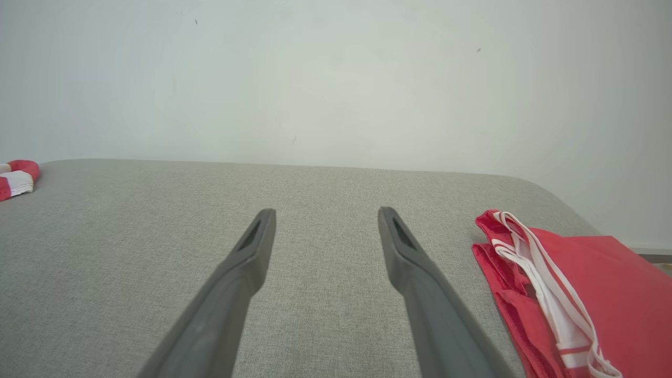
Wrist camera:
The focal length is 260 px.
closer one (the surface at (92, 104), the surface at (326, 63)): The surface at (326, 63).
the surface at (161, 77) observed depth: 56.6 cm.
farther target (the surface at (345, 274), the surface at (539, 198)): The surface at (539, 198).
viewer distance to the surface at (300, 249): 27.4 cm.
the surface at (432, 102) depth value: 54.3 cm.
